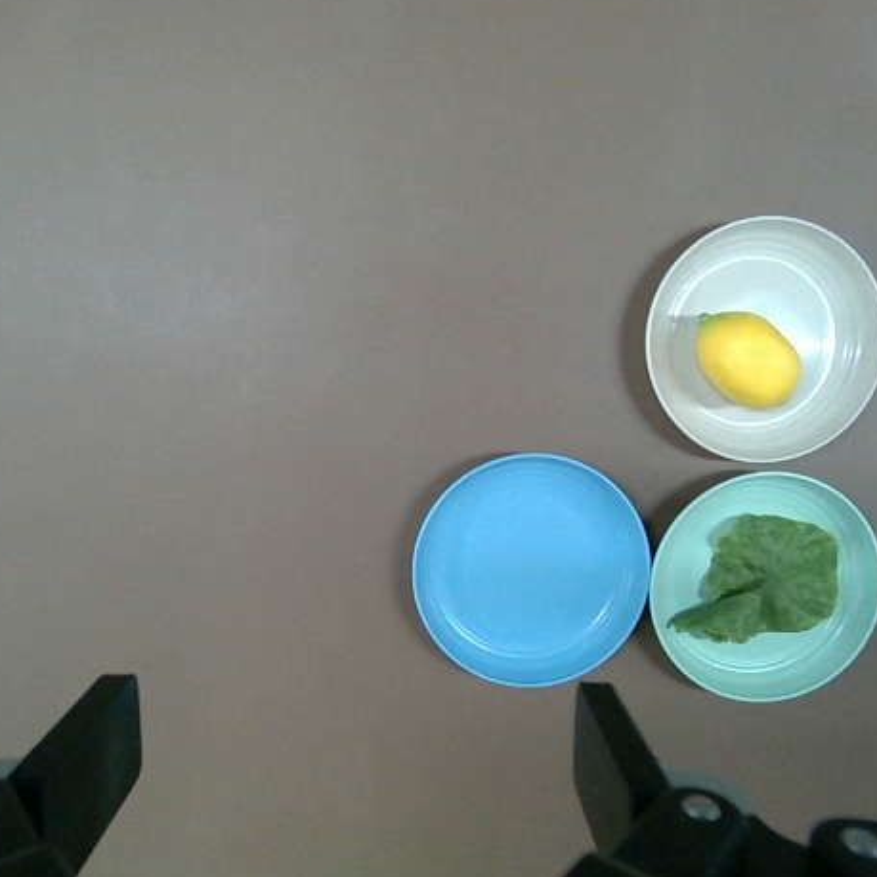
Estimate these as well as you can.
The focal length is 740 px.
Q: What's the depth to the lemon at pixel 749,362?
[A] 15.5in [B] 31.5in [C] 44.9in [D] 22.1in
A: D
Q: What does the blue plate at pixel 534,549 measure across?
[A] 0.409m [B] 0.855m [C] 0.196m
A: C
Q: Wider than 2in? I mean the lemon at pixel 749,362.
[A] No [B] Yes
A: B
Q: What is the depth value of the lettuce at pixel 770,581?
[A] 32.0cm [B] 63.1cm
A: B
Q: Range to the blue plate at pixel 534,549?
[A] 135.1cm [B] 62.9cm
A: B
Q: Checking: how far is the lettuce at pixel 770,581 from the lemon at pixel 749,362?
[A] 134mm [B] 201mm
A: B
